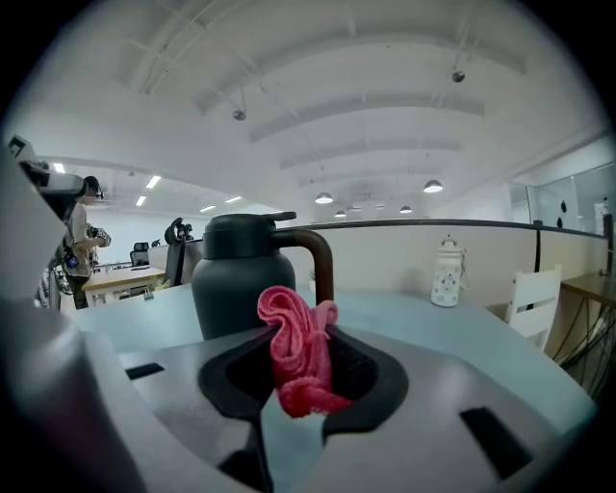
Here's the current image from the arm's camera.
[request] Estimate the distance that separates the kettle at [241, 279] and the surface at [401, 222]. Report lengths in mm. Just the number.
[reply] 510
[request] Given the surface at [220, 175] and the kettle at [241, 279], return the one closer to the camera.
[reply] kettle at [241, 279]
[request] Looking at this photo, is the surface at [401, 295] farther from the camera than the surface at [404, 308]?
[reply] Yes.
[request] Has the surface at [340, 153] got more than 6700 mm of space between it and the camera?
[reply] No.
[request] How far is the surface at [340, 153] from the surface at [404, 308], in mm? Just the number.
[reply] 4434
